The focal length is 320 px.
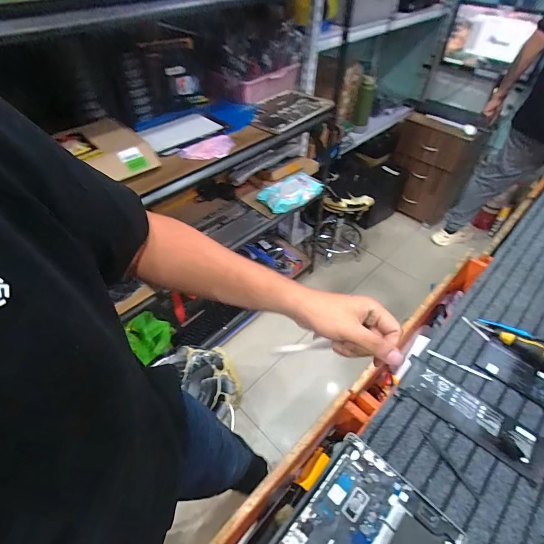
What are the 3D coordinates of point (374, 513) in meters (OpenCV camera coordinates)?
(0.164, 0.385, 0.507)

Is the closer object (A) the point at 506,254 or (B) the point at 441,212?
(A) the point at 506,254

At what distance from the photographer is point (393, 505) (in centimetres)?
51.4

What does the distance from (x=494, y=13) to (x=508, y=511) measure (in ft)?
6.387

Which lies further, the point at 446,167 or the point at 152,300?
the point at 446,167

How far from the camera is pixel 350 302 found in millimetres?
365

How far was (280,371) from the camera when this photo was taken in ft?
5.125

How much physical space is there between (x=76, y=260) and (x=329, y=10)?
1.407m

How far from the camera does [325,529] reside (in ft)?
1.619

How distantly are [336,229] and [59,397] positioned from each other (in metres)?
1.978

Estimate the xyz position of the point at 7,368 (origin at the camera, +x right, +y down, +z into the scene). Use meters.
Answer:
(-0.156, 0.057, 0.187)

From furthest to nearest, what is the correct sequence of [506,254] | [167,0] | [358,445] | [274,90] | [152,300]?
[274,90] > [152,300] > [506,254] > [167,0] > [358,445]

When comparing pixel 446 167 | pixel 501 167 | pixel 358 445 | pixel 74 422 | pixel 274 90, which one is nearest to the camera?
pixel 74 422

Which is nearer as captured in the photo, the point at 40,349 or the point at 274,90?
the point at 40,349

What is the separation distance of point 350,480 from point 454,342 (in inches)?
15.47

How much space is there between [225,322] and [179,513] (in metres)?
0.758

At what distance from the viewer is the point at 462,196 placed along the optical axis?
1.948 metres

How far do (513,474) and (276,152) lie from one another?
4.528 ft

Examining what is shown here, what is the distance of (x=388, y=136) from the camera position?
200.6 centimetres

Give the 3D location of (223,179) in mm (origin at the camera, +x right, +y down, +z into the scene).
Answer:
(-220, -418, 1429)

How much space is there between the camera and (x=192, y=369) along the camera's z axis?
3.386ft

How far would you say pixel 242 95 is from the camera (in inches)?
46.63

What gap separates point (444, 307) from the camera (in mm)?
960
